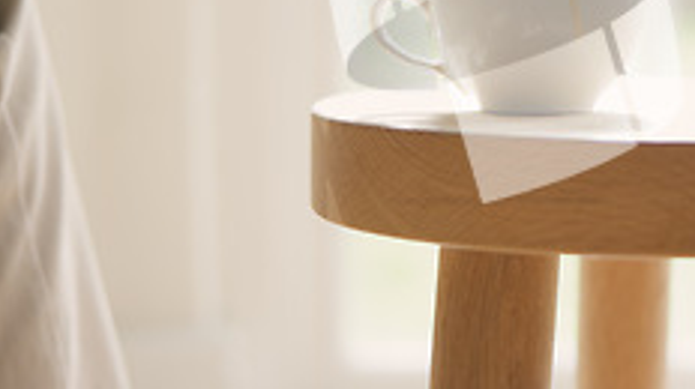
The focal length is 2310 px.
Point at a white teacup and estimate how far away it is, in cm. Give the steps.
Position in the image: (522, 31)
Opposite edges: (375, 31), (633, 37)
Apparent size = sqrt((633 - 375)**2 + (37 - 31)**2) = 258 px
Actual size ~ 11.5 cm
Distance = focal length * actual size / apparent size = 2310 * 11.5 / 258 = 103.0 cm
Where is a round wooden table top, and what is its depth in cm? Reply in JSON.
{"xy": [690, 175], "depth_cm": 94.6}
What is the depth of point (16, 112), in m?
1.04
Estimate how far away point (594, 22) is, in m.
1.03
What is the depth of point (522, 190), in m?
0.95
